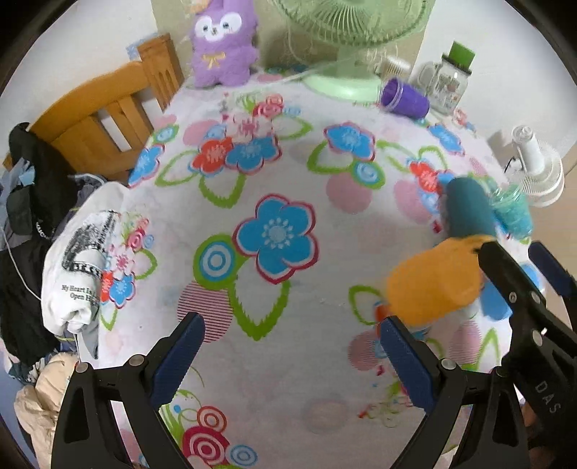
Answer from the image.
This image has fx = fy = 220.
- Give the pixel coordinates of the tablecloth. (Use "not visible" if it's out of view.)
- (273, 180)
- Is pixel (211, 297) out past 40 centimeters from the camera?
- No.
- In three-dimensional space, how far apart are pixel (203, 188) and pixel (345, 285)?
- 19.5 centimeters.
